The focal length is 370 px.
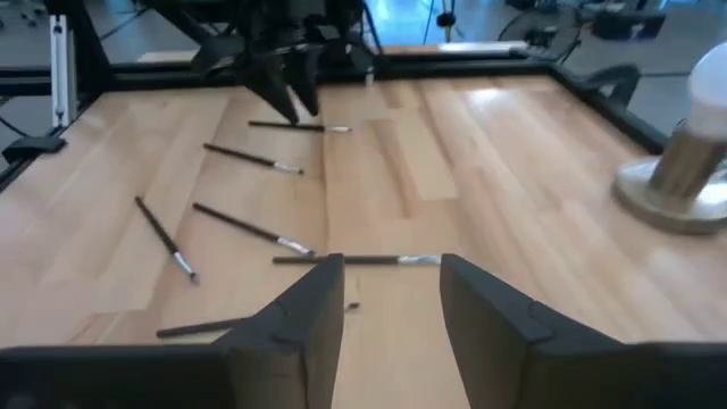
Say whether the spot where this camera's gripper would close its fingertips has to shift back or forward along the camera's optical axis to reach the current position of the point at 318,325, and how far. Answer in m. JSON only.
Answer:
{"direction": "back", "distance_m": 0.044}

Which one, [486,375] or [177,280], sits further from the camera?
[177,280]

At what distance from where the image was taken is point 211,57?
0.358 m

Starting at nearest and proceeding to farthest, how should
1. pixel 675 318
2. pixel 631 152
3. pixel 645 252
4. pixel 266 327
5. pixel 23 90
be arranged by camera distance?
pixel 266 327
pixel 675 318
pixel 645 252
pixel 631 152
pixel 23 90

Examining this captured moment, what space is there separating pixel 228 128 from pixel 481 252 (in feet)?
1.129

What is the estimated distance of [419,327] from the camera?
0.856ft

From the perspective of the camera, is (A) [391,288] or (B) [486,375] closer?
(B) [486,375]

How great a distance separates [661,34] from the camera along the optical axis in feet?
11.316

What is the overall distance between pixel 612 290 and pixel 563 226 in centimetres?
7.2

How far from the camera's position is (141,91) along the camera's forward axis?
0.558 meters

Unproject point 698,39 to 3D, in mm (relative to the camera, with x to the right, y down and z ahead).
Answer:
(3082, -1528, 3334)

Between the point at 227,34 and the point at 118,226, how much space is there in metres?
0.211

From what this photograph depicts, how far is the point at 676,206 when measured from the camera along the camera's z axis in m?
0.334

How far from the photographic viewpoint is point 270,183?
15.19 inches

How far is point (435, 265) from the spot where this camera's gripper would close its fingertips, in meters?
0.204

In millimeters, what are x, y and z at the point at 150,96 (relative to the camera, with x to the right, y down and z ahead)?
(-314, -166, 547)

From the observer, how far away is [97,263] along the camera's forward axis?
30.3 centimetres

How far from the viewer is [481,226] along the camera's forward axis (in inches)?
13.34

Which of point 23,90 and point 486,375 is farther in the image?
point 23,90

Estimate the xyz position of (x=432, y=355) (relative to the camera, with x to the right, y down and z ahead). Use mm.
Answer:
(48, 99, 246)

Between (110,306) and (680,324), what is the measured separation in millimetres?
419

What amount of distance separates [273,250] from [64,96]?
0.402 m

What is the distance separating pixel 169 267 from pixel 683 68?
3.893 meters

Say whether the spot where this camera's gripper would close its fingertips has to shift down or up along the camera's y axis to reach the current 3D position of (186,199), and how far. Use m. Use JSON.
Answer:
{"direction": "up", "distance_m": 0.026}

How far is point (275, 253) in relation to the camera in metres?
0.313

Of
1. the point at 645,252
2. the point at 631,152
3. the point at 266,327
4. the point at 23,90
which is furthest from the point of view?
the point at 23,90

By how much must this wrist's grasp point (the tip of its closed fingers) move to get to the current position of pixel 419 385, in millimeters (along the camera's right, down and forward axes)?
(27, 94, 121)
